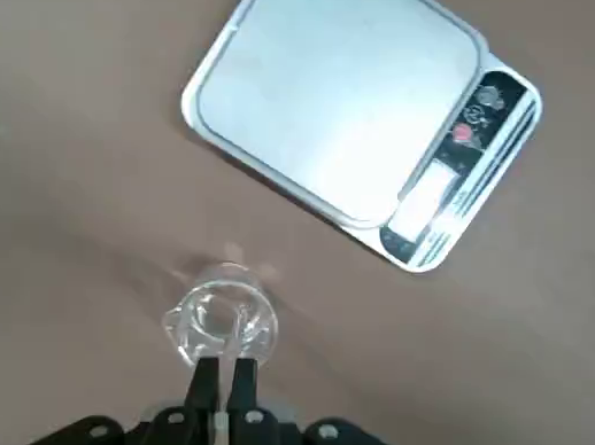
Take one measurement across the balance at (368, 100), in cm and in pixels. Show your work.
Actual span: about 20.3 cm
Edge pixels: (232, 12), (497, 184)
Span in the image = sqrt((497 - 232)^2 + (184 - 12)^2) = 316 px
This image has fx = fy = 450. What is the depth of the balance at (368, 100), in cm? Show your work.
Distance = focal length * actual span / span in the image = 450 * 20.3 / 316 = 28.9 cm
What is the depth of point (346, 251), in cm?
31.8
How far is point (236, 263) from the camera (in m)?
0.316
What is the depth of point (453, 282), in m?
0.323
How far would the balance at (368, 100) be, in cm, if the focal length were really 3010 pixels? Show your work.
Distance = focal length * actual span / span in the image = 3010 * 20.3 / 316 = 193.4 cm
